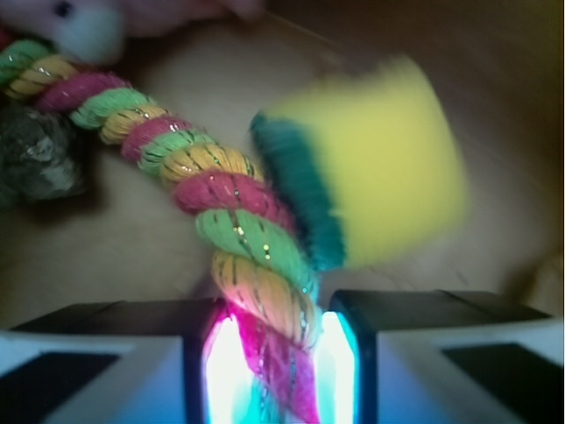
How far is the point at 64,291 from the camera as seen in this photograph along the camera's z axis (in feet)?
0.310

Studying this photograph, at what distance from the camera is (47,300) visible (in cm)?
9.4

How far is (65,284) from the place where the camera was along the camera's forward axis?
95 millimetres
